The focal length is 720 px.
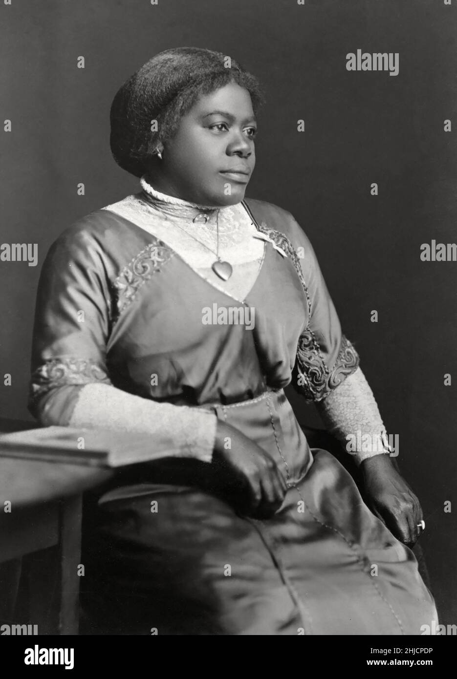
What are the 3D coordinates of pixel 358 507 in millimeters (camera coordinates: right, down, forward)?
(246, 317, 1359)

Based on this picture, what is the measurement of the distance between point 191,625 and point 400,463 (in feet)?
1.93

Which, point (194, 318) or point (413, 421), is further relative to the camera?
point (413, 421)

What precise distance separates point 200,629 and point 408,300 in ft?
2.62

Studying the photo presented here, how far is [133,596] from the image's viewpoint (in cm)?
122

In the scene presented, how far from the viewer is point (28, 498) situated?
4.21 ft

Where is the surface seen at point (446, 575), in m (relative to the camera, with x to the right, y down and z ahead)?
(0.45, 0.49, 1.48)

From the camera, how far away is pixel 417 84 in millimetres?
1526

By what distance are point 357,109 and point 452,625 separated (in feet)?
3.52

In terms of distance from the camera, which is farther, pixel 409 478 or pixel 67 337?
pixel 409 478

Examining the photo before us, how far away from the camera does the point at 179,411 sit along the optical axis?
1.24m

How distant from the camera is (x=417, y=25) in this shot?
1.52m

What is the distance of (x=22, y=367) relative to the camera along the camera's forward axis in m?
1.34

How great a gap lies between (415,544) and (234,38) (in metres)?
1.07

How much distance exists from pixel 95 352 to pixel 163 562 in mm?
372

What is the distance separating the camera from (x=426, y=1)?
1.52m

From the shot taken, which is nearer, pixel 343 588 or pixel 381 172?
pixel 343 588

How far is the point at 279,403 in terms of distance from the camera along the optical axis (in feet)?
4.53

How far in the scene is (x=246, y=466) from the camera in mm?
1232

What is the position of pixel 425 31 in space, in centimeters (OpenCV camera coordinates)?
(42, -65, 152)

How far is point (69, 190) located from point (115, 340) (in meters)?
0.34
